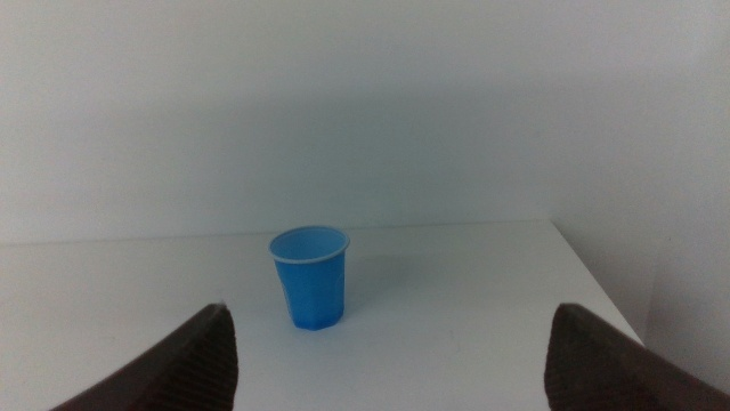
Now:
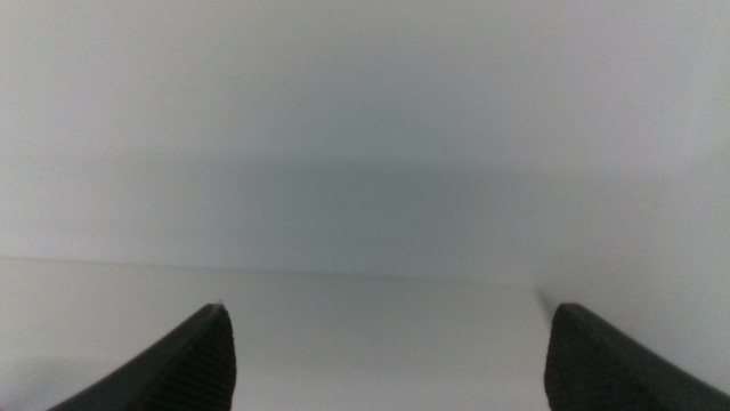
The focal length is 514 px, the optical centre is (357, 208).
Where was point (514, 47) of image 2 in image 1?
out of view
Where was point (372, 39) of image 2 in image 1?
out of view
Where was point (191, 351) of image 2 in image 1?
on the gripper
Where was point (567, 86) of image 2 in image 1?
out of view
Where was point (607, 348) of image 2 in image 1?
on the gripper
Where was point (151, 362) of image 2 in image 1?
on the gripper
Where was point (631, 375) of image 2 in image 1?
on the gripper
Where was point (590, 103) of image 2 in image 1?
out of view
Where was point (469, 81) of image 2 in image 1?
out of view
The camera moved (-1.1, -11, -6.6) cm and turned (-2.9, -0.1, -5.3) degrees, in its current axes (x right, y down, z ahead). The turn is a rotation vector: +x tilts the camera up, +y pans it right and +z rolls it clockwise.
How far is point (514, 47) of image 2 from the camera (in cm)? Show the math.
In image 1: out of view, so can't triangulate
Estimated depth ≈ 59.2 cm
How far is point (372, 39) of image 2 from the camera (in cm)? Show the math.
In image 1: out of view, so can't triangulate
Estimated depth ≈ 59.7 cm
